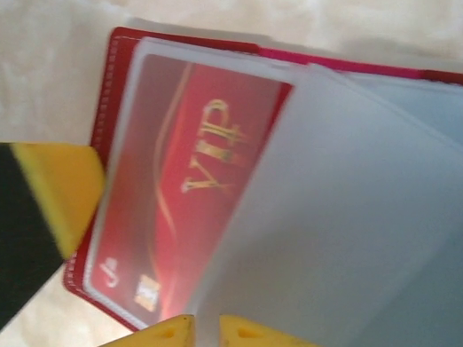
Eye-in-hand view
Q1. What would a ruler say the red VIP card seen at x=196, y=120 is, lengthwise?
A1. 9.3 cm

